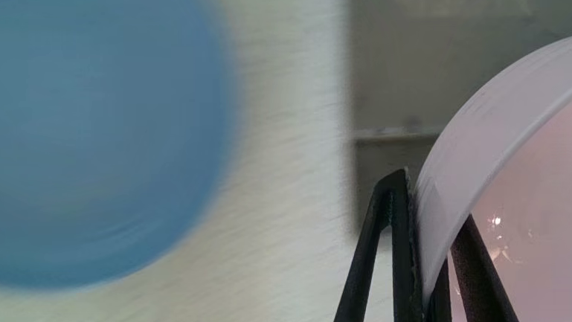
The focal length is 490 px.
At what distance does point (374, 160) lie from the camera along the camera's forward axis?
297 mm

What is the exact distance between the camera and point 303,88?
28.6 cm

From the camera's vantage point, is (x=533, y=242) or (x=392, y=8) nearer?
(x=533, y=242)

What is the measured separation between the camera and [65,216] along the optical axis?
27.7 centimetres

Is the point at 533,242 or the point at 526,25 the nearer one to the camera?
the point at 533,242

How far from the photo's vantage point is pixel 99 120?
266mm

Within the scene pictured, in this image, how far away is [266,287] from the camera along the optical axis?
1.037ft

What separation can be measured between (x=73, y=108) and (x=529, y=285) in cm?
23.2

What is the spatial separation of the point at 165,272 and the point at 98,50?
0.13 m

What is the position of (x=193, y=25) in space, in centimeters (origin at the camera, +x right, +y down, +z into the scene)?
(-4.5, -6.7, 26.0)

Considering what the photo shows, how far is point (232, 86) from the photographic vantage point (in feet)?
0.92

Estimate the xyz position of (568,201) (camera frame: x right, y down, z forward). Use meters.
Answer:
(0.105, 0.015, 0.165)

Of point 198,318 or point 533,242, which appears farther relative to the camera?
point 198,318

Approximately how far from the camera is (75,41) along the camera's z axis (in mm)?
260

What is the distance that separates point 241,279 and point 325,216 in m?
0.07

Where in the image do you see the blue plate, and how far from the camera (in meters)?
(34, 107), 0.262 meters

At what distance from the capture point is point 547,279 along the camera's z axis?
6.81 inches

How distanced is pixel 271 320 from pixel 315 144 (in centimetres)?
12.5
